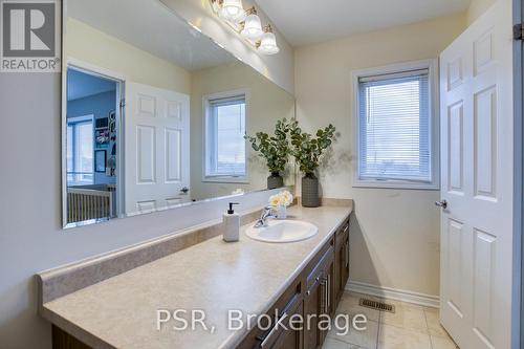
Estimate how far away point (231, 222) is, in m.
1.37
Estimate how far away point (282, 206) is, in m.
1.88
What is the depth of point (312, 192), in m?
2.47
